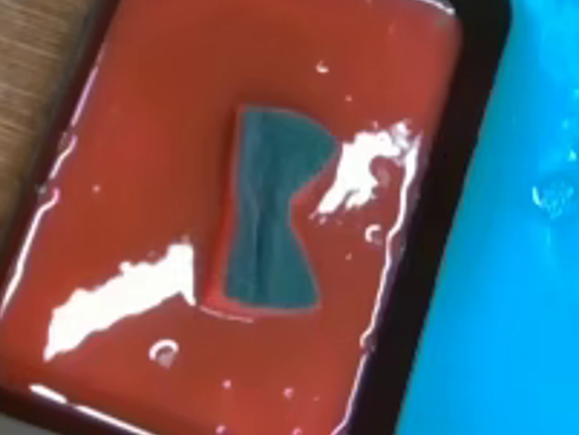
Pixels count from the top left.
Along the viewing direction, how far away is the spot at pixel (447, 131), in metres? 0.470 metres
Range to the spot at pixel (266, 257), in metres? 0.439 metres
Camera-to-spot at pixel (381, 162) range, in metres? 0.462 metres
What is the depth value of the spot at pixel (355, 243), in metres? 0.455 metres
